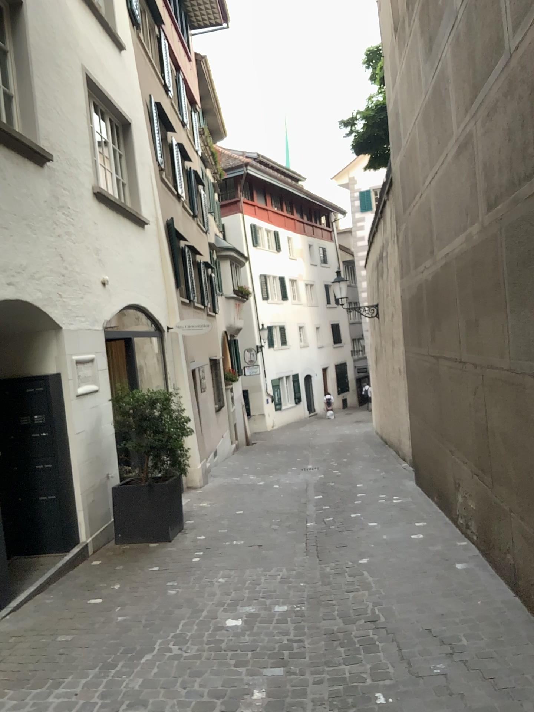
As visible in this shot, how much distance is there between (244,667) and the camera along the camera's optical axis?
3.25 meters

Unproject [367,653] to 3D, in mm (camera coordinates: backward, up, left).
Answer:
(-3281, -1644, -543)

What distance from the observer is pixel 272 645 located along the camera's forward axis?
138 inches

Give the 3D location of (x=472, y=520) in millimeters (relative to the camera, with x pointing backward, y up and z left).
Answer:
(-4668, -1297, -1598)

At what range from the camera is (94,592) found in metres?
4.68

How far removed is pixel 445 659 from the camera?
10.2 feet

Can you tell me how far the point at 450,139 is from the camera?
442 centimetres

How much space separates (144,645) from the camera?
3621 millimetres

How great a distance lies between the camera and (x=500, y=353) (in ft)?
11.8

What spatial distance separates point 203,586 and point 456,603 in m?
1.90

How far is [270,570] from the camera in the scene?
4.87m

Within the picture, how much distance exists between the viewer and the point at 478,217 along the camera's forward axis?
3.79 metres

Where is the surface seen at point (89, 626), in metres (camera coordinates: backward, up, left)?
(-3.99, -1.81, 1.19)

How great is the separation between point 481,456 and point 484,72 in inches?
99.9
